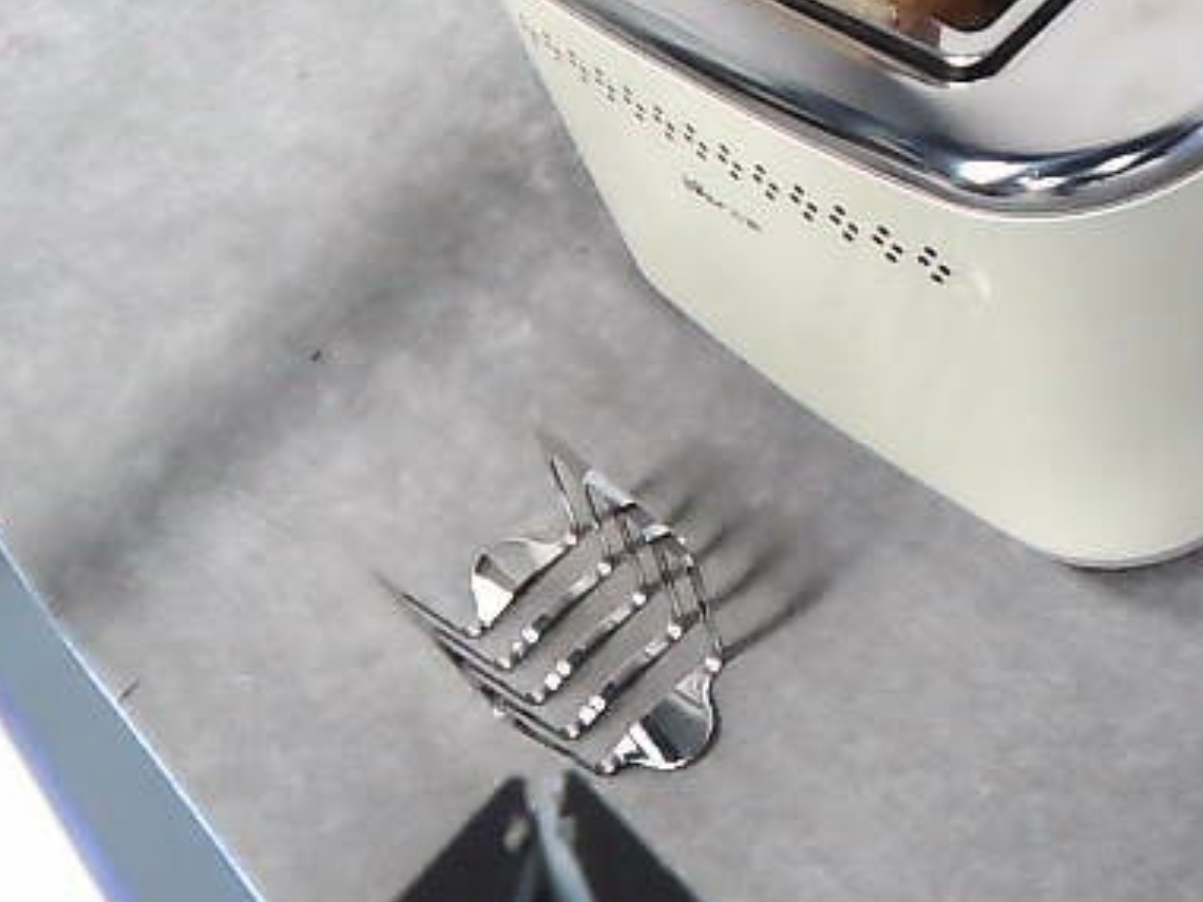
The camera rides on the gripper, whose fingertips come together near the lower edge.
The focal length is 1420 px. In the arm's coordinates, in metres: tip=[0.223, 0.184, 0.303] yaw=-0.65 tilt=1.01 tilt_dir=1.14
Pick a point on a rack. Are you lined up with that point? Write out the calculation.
Rack: pixel (590, 618)
Going straight down, the gripper lands: below the picture
Offset right in the picture: about -0.078 m
Offset up in the picture: about 0.207 m
Picture right, in the arm's axes = (cos(yaw), sin(yaw)) = (cos(-0.65), sin(-0.65)) = (0.796, -0.605)
Picture up, in the arm's axes = (-sin(yaw), cos(yaw)) = (0.605, 0.796)
Move = offset right * picture right + offset up * picture up = -0.078 * (0.796, -0.605) + 0.207 * (0.605, 0.796) = (0.063, 0.212) m
Goal = tip + move = (0.223, 0.184) + (0.063, 0.212) = (0.286, 0.396) m
Distance to move = sqrt(0.063^2 + 0.212^2) = 0.221 m
Lined up (within 0.02 m)? 0.221 >= 0.02, so no
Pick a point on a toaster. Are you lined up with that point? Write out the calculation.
Toaster: pixel (1027, 162)
Going straight down, the gripper lands: below the picture
Offset right in the picture: about 0.066 m
Offset up in the picture: about 0.179 m
Picture right, in the arm's axes = (cos(yaw), sin(yaw)) = (cos(-0.65), sin(-0.65)) = (0.796, -0.605)
Picture up, in the arm's axes = (-sin(yaw), cos(yaw)) = (0.605, 0.796)
Move = offset right * picture right + offset up * picture up = 0.066 * (0.796, -0.605) + 0.179 * (0.605, 0.796) = (0.161, 0.103) m
Goal = tip + move = (0.223, 0.184) + (0.161, 0.103) = (0.384, 0.287) m
Distance to move = sqrt(0.161^2 + 0.103^2) = 0.191 m
Lined up (within 0.02 m)? 0.191 >= 0.02, so no
